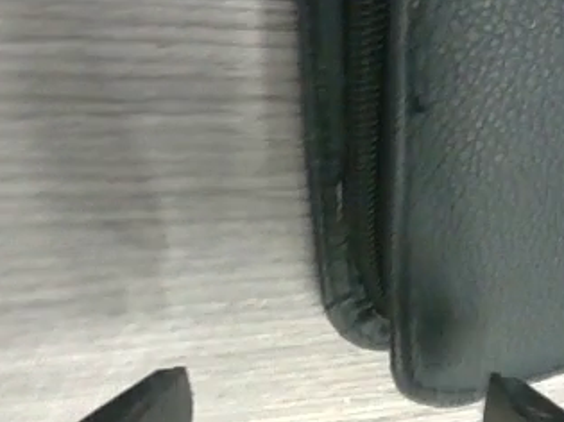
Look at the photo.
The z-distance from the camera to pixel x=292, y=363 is 0.182m.
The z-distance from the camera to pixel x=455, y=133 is 0.130m.
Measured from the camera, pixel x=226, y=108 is 0.145m away.
